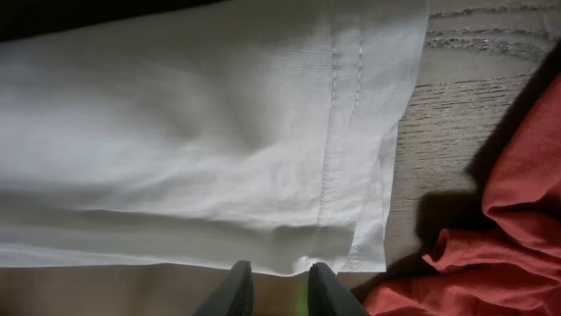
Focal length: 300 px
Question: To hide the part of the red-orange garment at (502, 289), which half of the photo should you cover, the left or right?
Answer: Right

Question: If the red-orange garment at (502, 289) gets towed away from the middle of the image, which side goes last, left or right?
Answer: Left

